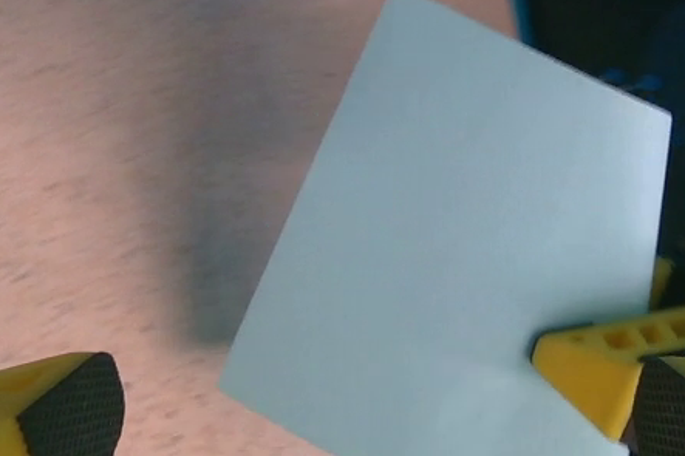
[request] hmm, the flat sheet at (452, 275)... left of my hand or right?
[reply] right
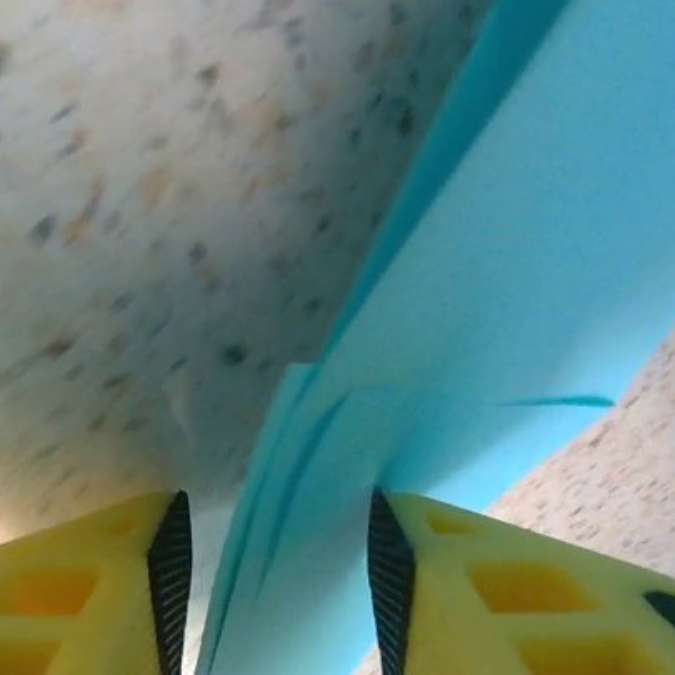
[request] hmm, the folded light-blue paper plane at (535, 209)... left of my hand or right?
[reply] right
